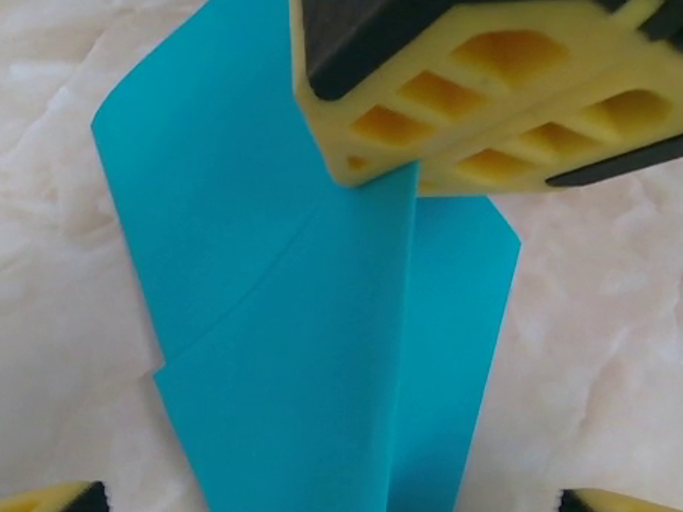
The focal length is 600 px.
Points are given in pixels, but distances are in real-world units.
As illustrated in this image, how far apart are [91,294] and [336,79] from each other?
11.4 cm

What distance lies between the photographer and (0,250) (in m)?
0.170

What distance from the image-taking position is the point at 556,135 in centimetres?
8.8

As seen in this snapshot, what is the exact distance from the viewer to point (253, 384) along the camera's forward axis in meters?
0.130

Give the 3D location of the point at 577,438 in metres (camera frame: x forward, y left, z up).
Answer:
(0.134, -0.054, -0.042)

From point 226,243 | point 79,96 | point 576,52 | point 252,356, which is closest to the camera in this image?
point 576,52

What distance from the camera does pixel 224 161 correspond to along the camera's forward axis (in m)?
0.166

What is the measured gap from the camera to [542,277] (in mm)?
157

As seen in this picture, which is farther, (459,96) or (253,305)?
(253,305)

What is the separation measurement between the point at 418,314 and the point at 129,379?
0.244 feet

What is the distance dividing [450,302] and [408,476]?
45 millimetres

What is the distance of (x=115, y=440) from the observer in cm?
13.7

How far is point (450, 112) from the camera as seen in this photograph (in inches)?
3.14

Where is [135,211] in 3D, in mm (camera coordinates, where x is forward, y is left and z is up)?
(172, 59, 13)

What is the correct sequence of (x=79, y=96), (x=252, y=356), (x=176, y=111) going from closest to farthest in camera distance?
(x=252, y=356), (x=176, y=111), (x=79, y=96)

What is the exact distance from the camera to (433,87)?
0.078 m

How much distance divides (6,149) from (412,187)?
6.03 inches

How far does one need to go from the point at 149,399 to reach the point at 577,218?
12.4cm

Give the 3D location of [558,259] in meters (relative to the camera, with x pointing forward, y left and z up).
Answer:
(0.160, -0.058, -0.001)

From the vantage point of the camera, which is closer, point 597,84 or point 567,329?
point 597,84

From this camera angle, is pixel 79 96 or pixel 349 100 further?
pixel 79 96

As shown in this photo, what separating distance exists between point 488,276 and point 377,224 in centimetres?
6.0

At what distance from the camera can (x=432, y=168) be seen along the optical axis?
97 mm
